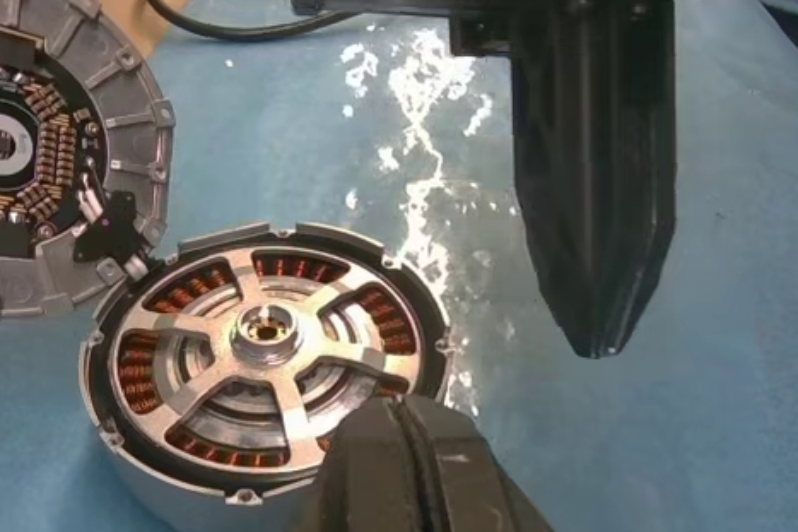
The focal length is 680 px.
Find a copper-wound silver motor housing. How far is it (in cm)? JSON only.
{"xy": [224, 370], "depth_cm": 16.1}
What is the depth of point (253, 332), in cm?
16.6
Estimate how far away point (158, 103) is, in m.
0.187
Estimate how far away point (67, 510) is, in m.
0.171
